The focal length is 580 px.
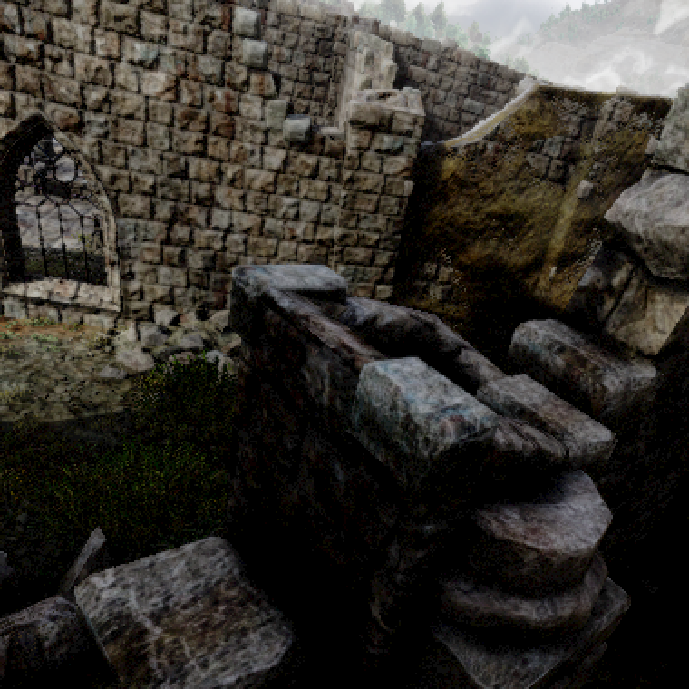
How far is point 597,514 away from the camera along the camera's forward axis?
7.24ft

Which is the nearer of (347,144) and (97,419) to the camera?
(97,419)

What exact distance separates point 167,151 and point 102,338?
375 cm

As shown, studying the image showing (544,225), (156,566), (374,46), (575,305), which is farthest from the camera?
(374,46)

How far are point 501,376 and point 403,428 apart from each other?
1.33 meters

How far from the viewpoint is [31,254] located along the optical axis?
654 inches

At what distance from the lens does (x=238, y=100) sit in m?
11.5

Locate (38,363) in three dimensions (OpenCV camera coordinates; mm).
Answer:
(-5224, 470, 11264)

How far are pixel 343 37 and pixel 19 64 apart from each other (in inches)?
429

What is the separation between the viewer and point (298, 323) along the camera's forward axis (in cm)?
238

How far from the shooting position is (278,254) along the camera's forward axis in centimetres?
1263

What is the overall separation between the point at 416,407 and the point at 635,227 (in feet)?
7.01

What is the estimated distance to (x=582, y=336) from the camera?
3474 mm

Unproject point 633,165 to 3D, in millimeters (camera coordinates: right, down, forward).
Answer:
(6007, -3617, 11866)

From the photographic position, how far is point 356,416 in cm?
210

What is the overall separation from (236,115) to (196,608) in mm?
10554

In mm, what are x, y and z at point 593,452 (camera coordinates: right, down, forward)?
(1166, 500, 2511)

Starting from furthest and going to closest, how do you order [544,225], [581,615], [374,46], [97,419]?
1. [374,46]
2. [544,225]
3. [97,419]
4. [581,615]

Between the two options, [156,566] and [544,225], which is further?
[544,225]

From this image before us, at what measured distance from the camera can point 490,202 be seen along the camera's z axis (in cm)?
1225

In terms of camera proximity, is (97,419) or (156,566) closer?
(156,566)

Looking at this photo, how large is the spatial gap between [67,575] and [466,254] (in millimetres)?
9532

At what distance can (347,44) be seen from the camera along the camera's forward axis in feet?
58.9
